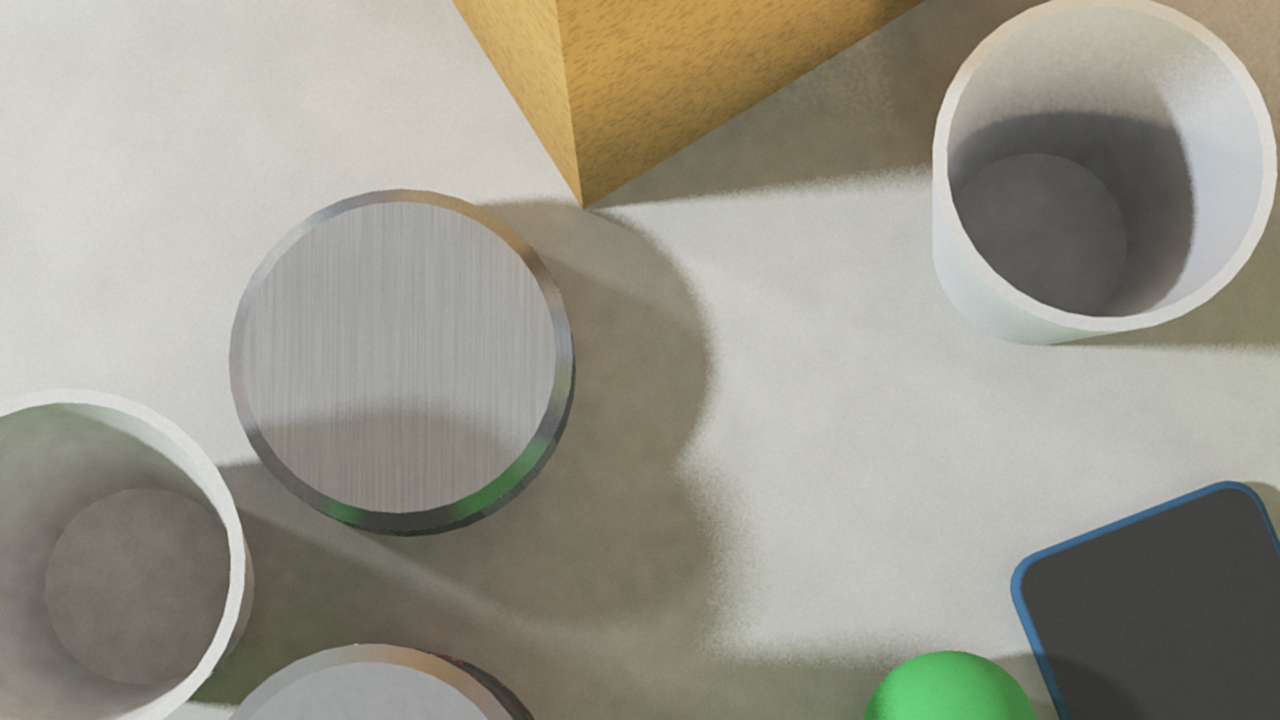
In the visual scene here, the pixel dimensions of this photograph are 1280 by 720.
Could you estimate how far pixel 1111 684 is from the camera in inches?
26.88

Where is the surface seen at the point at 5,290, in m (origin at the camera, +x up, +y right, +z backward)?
(0.018, -0.164, -0.704)

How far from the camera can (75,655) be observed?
2.259 ft

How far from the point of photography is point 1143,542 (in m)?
0.687

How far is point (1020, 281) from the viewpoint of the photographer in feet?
2.295

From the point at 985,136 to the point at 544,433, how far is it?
0.131 m

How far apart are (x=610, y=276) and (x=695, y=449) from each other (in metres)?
0.050

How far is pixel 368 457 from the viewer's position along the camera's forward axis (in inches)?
26.12

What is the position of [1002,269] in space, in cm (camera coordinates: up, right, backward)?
(2.3, 9.3, -70.0)

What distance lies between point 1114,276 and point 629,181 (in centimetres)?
12.8

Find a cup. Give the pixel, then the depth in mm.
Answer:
(111, 560), 692 mm

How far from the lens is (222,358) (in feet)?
2.303

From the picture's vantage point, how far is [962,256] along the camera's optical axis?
596 mm

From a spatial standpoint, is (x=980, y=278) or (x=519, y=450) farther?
(x=519, y=450)

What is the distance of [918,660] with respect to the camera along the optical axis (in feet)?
2.178

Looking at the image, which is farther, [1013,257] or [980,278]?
[1013,257]

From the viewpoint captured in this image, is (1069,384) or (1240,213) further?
(1069,384)
